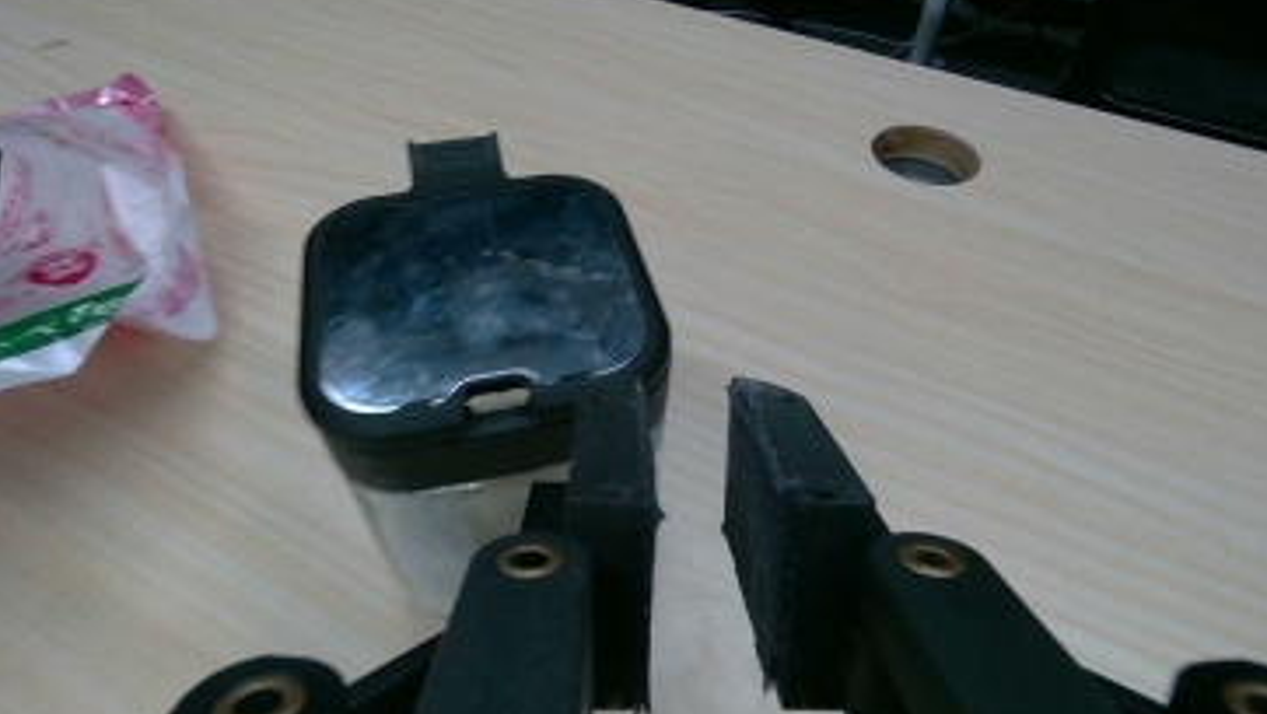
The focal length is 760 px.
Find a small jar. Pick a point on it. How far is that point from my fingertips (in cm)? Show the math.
Where the fingertips would meet: at (682, 439), depth: about 11.2 cm
Small jar: at (484, 316), depth: about 15.0 cm
Ahead = object depth - fingertip depth = 15.0 - 11.2 = 3.8 cm
Right of the fingertips: about -3.6 cm
Down from the fingertips: about -2.2 cm
Total distance = sqrt(ahead^2 + right^2 + down^2) = sqrt(3.8^2 + (-3.6)^2 + (-2.2)^2) = 5.7 cm
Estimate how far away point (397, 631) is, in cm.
20.2
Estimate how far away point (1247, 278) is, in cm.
30.1
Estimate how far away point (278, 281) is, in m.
0.290
